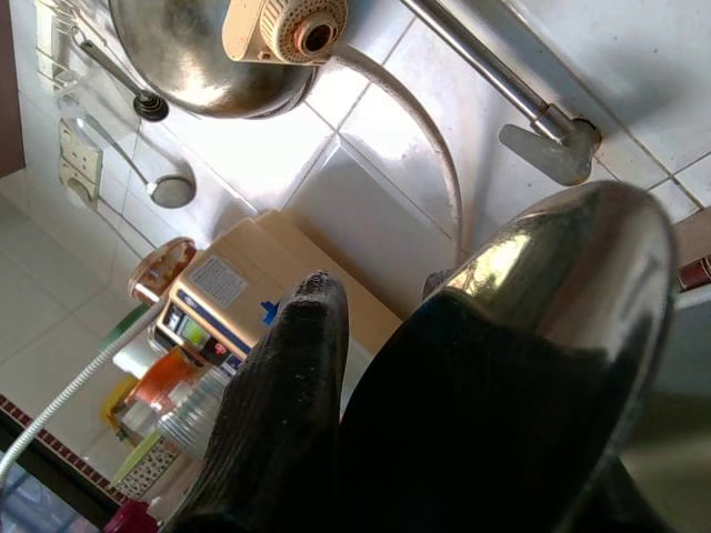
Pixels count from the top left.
Operator: As seen in the photo, which lies farther from the camera: point (520, 187) or point (424, 120)?
Robot: Point (520, 187).
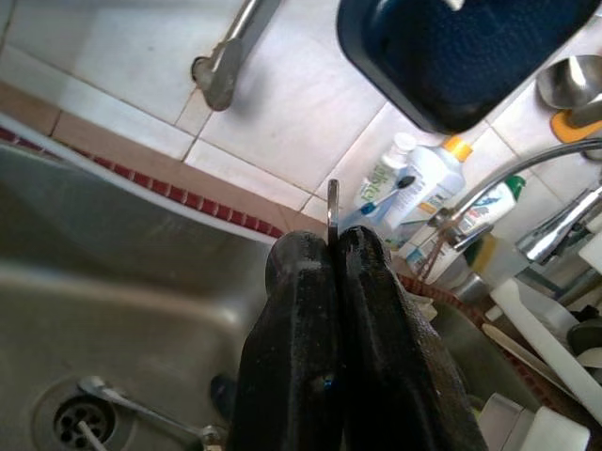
Operator: As seen in the photo, which lies farther from the camera: point (62, 59) or point (411, 192)?
Robot: Point (411, 192).
